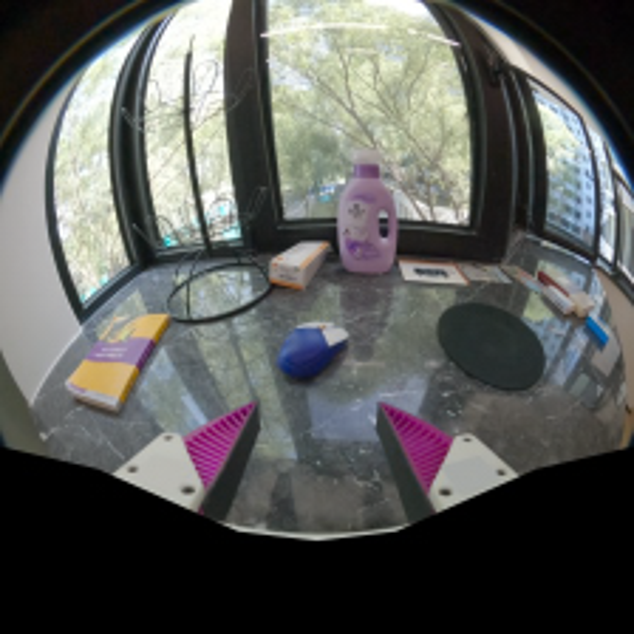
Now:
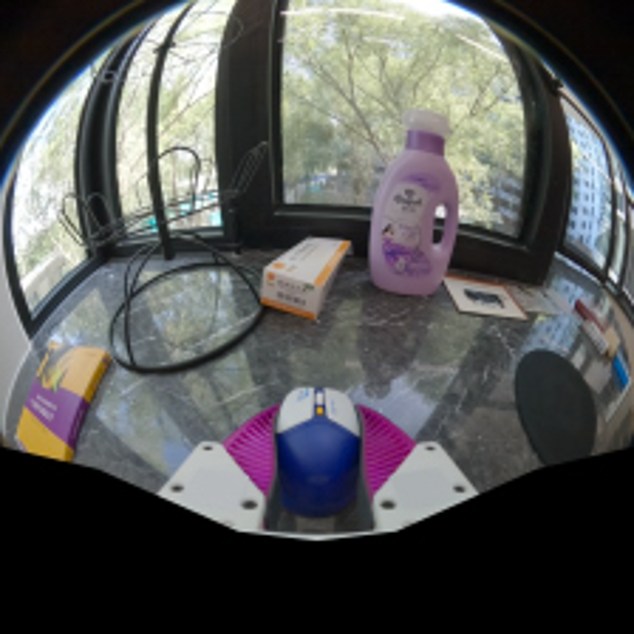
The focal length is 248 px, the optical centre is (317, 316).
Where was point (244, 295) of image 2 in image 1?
[260, 281]
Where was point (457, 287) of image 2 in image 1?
[409, 266]
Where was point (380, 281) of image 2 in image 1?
[348, 266]
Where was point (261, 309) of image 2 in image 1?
[270, 286]
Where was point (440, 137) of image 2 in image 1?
[375, 165]
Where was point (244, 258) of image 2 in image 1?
[259, 259]
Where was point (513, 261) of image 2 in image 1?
[465, 244]
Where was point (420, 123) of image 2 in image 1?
[361, 158]
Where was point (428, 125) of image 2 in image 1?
[367, 159]
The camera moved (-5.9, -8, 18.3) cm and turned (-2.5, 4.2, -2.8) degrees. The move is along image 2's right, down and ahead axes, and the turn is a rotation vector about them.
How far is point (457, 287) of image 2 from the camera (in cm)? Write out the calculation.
In image 1: (409, 266)
Lens distortion: too large to triangulate
Depth ≈ 37.9 cm
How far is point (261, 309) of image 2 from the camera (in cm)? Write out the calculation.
In image 1: (270, 286)
Lens distortion: small
Without the rotation = (270, 286) rotated by (2.5, -4.2, 2.8) degrees = (252, 272)
Parallax in y = 272 - 309 = -37 px
Pixels from centre = 272 - 316 = -44 px
Depth = (focal length * move down - pixels from centre * move ahead) / parallax = (248 * (-8) - (-44) * 18.3) / (-37) = (-1984 - (-805.2)) / (-37) = -1178.8 / (-37) = 31.9 cm
